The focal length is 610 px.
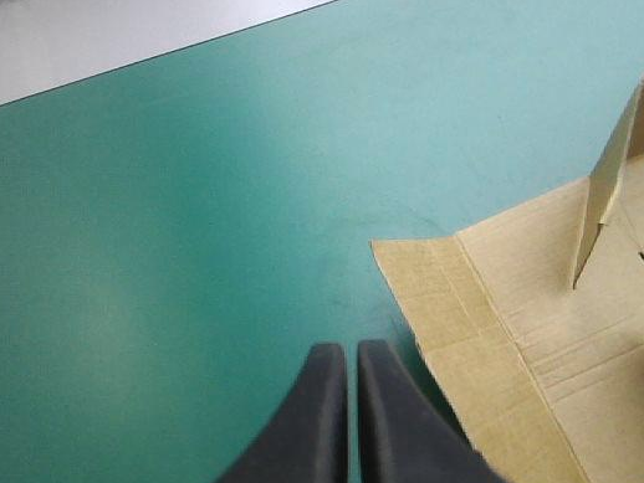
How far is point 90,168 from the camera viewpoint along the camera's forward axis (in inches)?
20.09

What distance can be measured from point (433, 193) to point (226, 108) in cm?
19.0

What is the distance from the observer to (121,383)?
1.398 feet

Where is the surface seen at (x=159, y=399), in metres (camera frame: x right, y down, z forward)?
(-0.107, 0.105, 0.417)

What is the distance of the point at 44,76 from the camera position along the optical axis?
4.569ft

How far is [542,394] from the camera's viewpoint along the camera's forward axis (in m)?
0.37

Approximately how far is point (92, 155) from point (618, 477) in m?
0.44

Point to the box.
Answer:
[533,330]

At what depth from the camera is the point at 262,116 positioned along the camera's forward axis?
1.660ft

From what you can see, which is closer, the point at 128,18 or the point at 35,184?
the point at 35,184

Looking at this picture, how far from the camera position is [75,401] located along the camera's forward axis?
42.6 cm

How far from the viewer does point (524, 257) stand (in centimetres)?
41.6

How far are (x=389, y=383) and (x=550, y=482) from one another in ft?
0.94

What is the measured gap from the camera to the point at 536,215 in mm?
429

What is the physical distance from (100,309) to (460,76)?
0.33 m

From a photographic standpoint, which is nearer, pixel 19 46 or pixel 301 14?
pixel 301 14

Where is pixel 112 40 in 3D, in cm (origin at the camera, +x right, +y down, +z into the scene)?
(-47.2, -45.7, 140.6)
